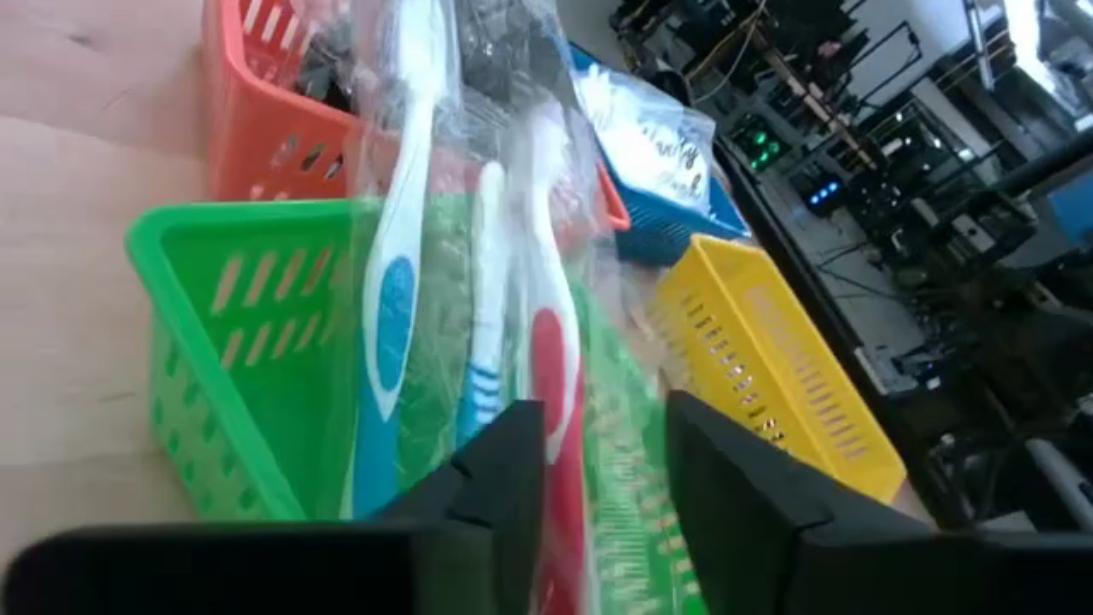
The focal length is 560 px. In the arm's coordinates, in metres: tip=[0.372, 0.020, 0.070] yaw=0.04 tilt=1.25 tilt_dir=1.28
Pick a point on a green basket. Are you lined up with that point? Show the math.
Green basket: pixel (245, 263)
Going straight down, the gripper lands at: (571, 427)
Error right in the picture ≈ -0.065 m
Error up in the picture ≈ 0.027 m
Picture right, in the arm's axes = (cos(yaw), sin(yaw)) = (cos(0.04), sin(0.04)) = (0.999, 0.040)
Picture up, in the arm's axes = (-sin(yaw), cos(yaw)) = (-0.040, 0.999)
Move = error right · picture right + error up · picture up = -0.065 · (0.999, 0.040) + 0.027 · (-0.040, 0.999) = (-0.066, 0.024) m
Goal = tip + move = (0.372, 0.020) + (-0.066, 0.024) = (0.306, 0.044) m
Distance to move = √((-0.066)² + 0.024²) = 0.070 m
Lined up (within 0.02 m)? 0.070 ≥ 0.02, so no
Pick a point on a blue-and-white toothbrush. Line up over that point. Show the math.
Blue-and-white toothbrush: pixel (422, 28)
Going straight down, the gripper lands at: (571, 427)
Error right in the picture ≈ -0.059 m
Error up in the picture ≈ 0.112 m
Picture right, in the arm's axes = (cos(yaw), sin(yaw)) = (cos(0.04), sin(0.04)) = (0.999, 0.040)
Picture up, in the arm's axes = (-sin(yaw), cos(yaw)) = (-0.040, 0.999)
Move = error right · picture right + error up · picture up = -0.059 · (0.999, 0.040) + 0.112 · (-0.040, 0.999) = (-0.063, 0.110) m
Goal = tip + move = (0.372, 0.020) + (-0.063, 0.110) = (0.309, 0.130) m
Distance to move = √((-0.063)² + 0.110²) = 0.127 m
Lined up before the move (within 0.02 m)? 0.127 ≥ 0.02, so no
